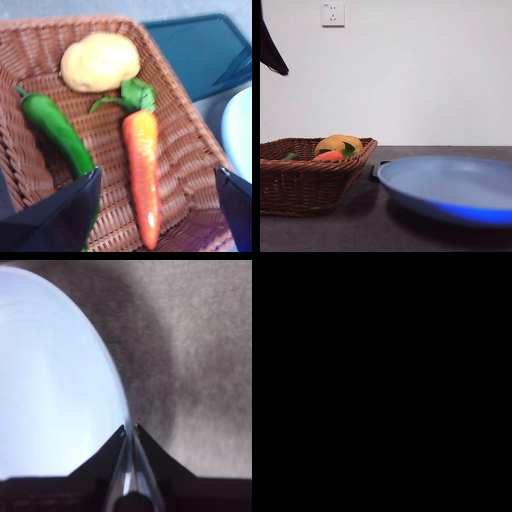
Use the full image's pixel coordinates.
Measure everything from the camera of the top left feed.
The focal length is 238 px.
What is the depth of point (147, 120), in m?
0.27
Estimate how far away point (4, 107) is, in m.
0.21
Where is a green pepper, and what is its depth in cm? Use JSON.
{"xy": [55, 128], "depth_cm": 23.7}
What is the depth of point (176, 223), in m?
0.08
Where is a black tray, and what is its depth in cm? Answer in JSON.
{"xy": [202, 52], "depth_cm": 43.7}
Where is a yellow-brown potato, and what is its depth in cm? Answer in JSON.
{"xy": [100, 62], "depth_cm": 26.2}
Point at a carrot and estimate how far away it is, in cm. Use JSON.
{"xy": [141, 173], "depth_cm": 25.4}
